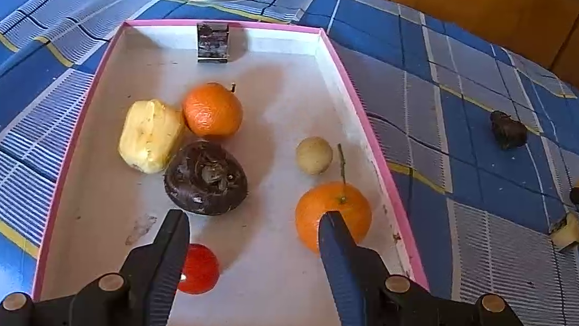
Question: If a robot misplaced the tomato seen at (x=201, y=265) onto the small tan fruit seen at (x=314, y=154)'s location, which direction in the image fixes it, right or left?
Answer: Left

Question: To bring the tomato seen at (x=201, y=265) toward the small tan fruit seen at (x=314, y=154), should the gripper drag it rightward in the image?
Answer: Yes

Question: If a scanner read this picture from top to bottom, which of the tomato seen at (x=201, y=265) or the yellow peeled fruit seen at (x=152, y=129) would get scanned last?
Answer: The tomato

